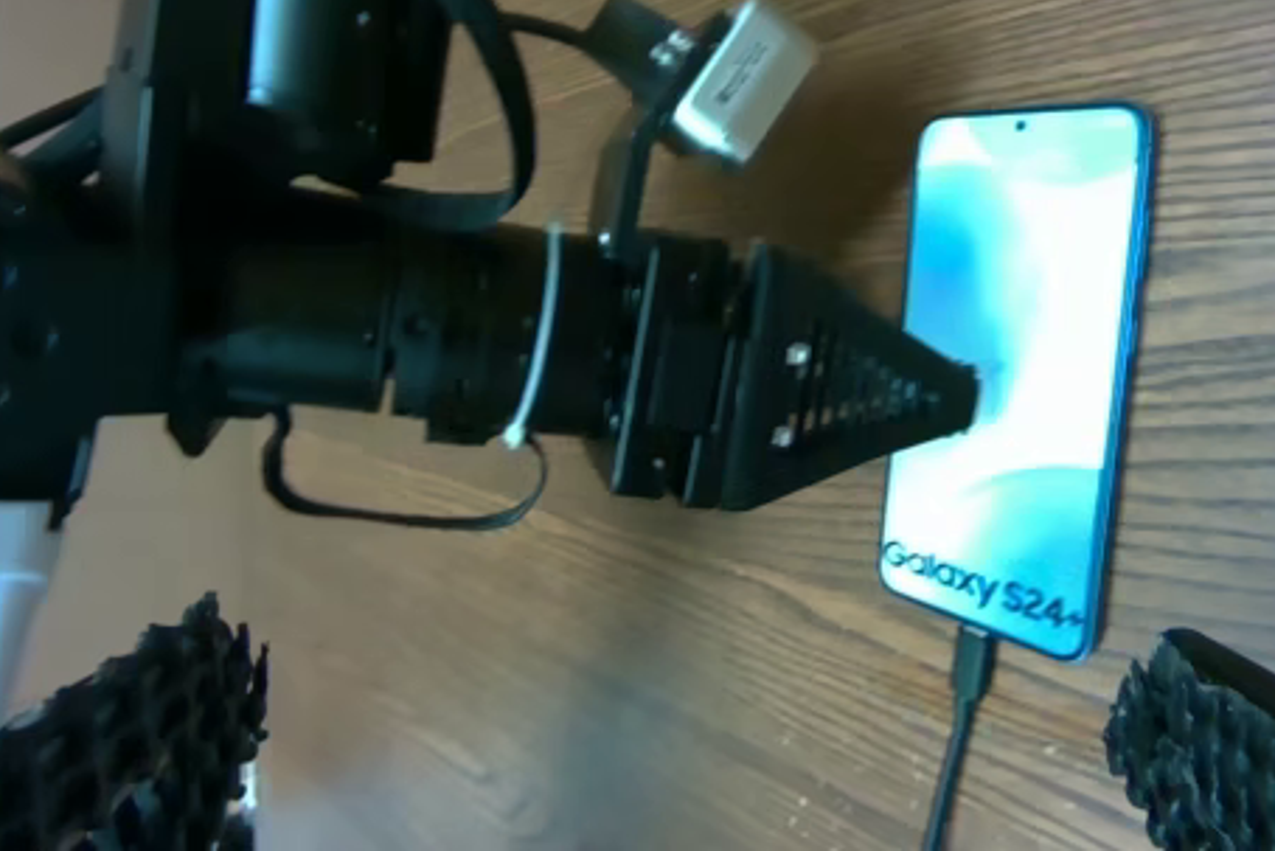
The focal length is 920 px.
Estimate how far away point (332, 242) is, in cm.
20.5
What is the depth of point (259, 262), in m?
0.198
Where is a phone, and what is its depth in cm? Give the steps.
Pixel: (1032, 175)
Edge pixels: (993, 630), (1039, 107)
Apparent size = sqrt((1039 - 993)**2 + (630 - 107)**2) = 525 px
Actual size ~ 15.6 cm
Depth = focal length * actual size / apparent size = 920 * 15.6 / 525 = 27.3 cm
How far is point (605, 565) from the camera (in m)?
0.436
